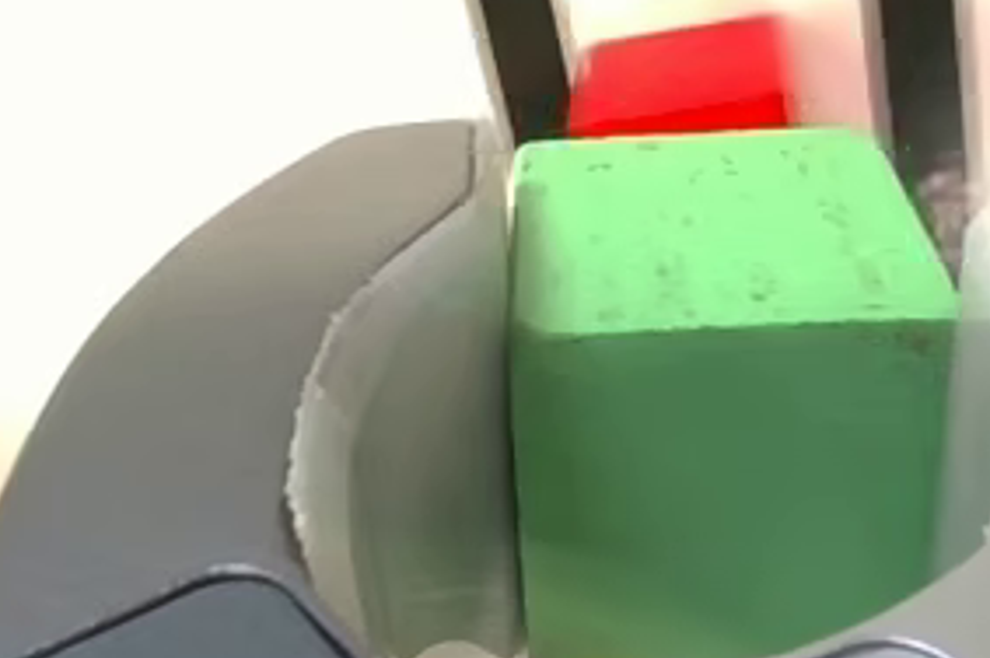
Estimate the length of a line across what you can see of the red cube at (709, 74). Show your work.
True size: about 4.4 cm
Opposite edges: (575, 84), (795, 69)
Size in the image = sqrt((795 - 575)^2 + (84 - 69)^2) = 221 px
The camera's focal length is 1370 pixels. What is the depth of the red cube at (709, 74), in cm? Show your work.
Depth = focal length * true size / size in the image = 1370 * 4.4 / 221 = 27.3 cm
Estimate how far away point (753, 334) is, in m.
0.11
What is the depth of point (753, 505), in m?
0.12
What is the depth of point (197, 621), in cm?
7.3
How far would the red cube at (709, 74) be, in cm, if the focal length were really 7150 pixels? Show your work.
Depth = focal length * true size / size in the image = 7150 * 4.4 / 221 = 142.4 cm
